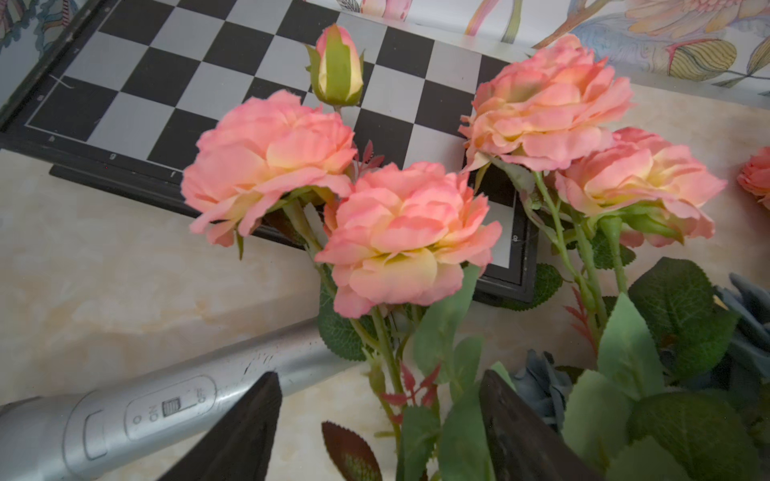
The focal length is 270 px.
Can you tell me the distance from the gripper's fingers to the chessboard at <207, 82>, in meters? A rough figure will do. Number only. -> 0.19
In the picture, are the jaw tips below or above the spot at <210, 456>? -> above
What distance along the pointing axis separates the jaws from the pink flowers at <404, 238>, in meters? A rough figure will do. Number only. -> 0.02
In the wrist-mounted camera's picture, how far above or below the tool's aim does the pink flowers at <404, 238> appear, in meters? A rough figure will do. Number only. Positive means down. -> -0.05
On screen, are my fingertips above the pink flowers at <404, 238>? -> no
